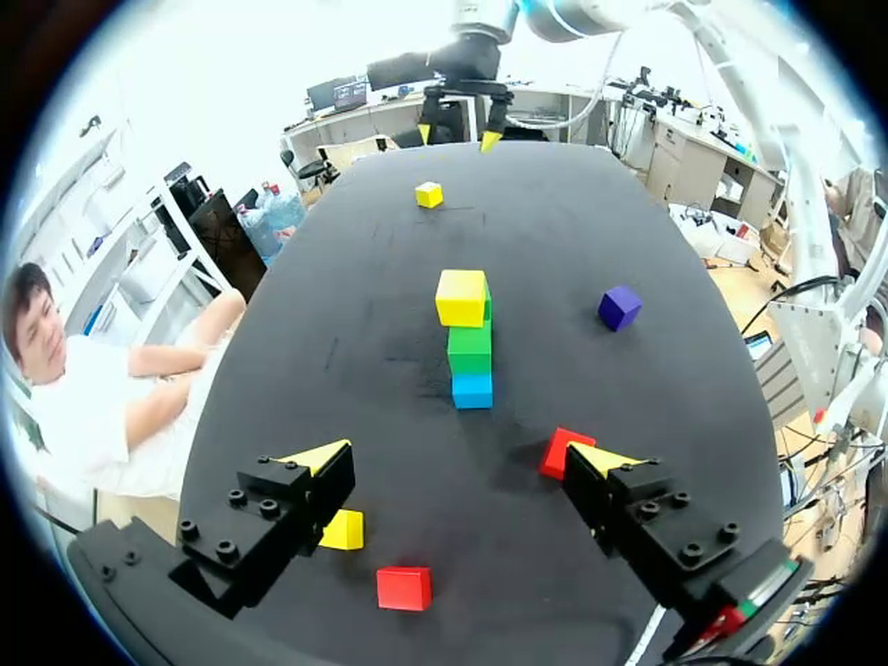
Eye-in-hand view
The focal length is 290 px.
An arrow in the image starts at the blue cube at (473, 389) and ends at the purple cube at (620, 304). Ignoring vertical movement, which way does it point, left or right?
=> right
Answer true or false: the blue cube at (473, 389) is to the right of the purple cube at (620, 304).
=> false
